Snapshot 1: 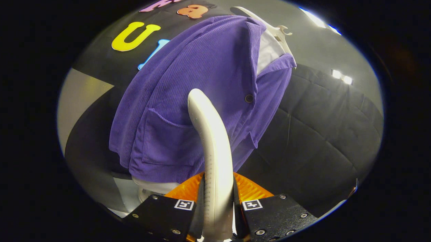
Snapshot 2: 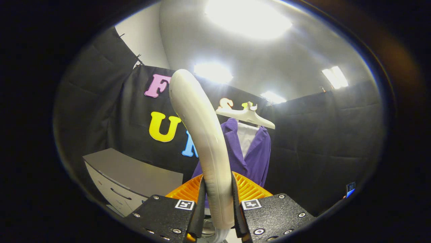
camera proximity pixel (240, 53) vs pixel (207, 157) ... Pixel (207, 157)
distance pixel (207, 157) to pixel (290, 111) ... 109 centimetres
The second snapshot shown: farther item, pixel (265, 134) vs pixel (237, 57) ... Pixel (237, 57)
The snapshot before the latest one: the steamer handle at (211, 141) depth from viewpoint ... 12 centimetres
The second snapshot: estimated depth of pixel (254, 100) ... 133 centimetres
